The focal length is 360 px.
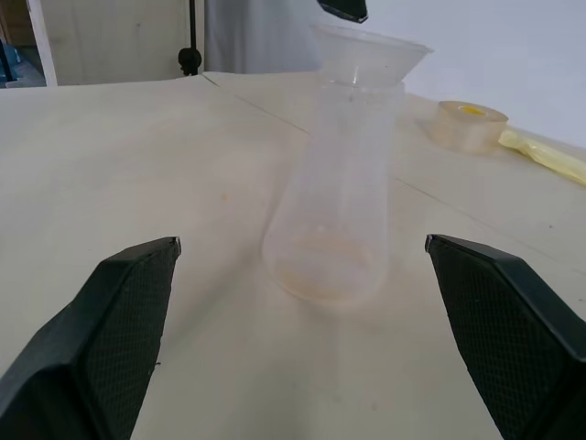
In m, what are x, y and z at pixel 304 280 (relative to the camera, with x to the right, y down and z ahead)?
(0.011, 0.041, 0.241)

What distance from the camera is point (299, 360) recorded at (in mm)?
188

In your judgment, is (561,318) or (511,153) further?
(511,153)

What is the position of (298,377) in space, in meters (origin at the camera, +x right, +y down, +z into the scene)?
(0.005, 0.078, 0.179)

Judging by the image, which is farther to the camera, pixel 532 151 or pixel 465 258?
pixel 532 151

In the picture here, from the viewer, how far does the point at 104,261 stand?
74 millimetres

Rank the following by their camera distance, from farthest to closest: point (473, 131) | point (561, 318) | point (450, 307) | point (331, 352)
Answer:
point (473, 131), point (331, 352), point (450, 307), point (561, 318)

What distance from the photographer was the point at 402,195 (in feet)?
1.181

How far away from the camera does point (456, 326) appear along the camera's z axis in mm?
87

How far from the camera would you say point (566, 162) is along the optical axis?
18.92 inches

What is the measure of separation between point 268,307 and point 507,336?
0.164 meters

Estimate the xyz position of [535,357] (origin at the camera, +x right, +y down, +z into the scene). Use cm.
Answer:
(4.2, 2.3, 6.1)

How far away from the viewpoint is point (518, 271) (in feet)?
0.230

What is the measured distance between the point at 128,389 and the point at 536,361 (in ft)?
0.240

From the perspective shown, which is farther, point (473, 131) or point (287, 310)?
point (473, 131)

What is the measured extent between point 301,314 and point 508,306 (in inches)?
6.23

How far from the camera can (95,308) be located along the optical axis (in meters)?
0.062

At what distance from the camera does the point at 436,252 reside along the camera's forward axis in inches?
3.84

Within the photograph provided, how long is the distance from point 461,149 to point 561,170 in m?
0.131

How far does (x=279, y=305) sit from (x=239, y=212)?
0.346 feet

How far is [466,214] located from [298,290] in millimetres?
205

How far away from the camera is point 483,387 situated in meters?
0.075

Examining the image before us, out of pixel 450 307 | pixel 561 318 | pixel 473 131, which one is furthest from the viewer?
pixel 473 131
